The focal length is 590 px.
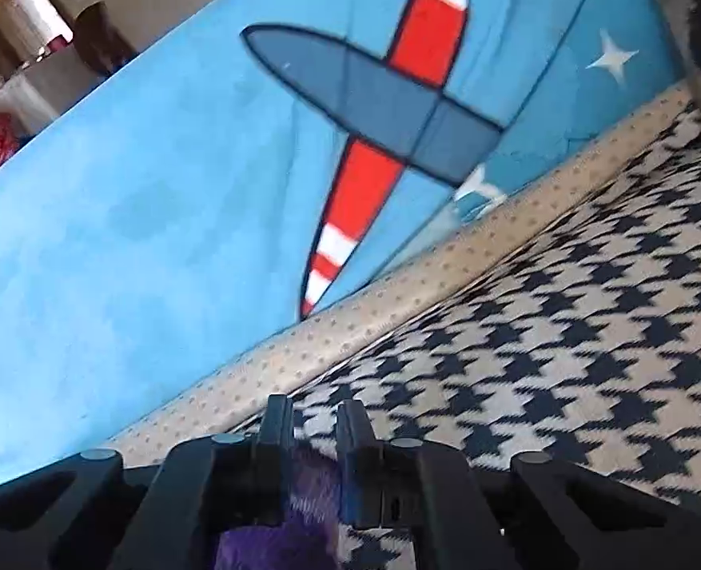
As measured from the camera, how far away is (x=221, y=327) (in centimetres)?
30.2

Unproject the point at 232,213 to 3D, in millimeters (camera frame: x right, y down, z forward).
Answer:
(-58, -35, 287)

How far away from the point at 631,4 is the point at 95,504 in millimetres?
310

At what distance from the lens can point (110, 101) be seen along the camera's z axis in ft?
0.92

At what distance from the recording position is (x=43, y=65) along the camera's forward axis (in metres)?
1.97

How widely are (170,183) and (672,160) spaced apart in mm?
252

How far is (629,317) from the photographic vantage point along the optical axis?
203 millimetres

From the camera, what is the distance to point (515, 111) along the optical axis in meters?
0.27

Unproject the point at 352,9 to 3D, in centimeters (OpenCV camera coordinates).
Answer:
(0.3, -13.1, 26.2)

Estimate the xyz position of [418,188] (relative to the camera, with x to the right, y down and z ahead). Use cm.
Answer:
(3.3, -4.6, 28.2)

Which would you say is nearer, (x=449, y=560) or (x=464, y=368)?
(x=449, y=560)

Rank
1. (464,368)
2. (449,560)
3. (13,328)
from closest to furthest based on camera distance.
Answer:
(449,560), (464,368), (13,328)

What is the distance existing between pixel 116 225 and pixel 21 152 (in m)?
0.08

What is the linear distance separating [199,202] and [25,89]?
2001mm

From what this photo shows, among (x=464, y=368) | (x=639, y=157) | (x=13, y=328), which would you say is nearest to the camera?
(x=464, y=368)

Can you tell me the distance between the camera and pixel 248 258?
0.29m

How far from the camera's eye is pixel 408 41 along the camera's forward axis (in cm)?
26.5

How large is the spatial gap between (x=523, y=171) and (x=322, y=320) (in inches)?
4.80

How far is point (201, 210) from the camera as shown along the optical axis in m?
0.29

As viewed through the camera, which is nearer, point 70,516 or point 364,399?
point 70,516

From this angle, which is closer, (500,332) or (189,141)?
(500,332)

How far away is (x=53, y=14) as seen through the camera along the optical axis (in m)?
3.74

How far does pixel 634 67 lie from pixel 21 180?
1.089 ft
